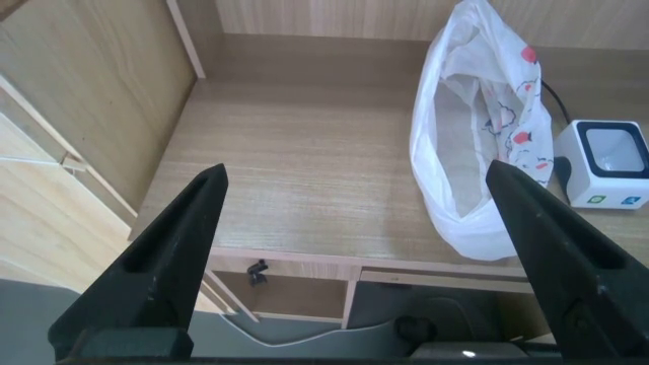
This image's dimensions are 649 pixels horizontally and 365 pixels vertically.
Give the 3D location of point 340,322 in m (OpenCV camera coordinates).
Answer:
(0.059, 0.420, 1.070)

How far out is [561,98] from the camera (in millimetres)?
592

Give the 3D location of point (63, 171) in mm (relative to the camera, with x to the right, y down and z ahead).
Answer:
(-307, -23, 399)

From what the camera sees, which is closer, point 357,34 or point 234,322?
point 357,34

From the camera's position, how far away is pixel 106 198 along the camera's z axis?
1.510ft

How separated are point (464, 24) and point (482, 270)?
35.3 cm

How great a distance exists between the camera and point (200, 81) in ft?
2.030

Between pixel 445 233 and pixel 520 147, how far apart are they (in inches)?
7.41

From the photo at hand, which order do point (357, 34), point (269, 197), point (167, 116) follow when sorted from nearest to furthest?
point (269, 197) → point (167, 116) → point (357, 34)

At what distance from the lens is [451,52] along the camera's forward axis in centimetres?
54.7

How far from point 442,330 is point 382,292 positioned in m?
0.213

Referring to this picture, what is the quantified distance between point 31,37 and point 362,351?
104.0 cm

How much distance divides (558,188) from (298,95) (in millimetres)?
437

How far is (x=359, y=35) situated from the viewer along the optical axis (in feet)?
2.233

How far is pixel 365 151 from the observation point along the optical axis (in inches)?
20.91

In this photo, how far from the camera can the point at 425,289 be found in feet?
3.688

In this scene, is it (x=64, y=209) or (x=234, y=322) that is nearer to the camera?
(x=64, y=209)

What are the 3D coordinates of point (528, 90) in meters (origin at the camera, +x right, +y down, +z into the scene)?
(0.307, -0.149, 0.493)

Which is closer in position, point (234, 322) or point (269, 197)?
point (269, 197)

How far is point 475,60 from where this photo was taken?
1.758ft

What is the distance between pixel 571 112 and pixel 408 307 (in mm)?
747

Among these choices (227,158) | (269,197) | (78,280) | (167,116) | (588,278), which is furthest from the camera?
(78,280)

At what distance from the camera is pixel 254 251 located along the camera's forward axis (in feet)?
1.454
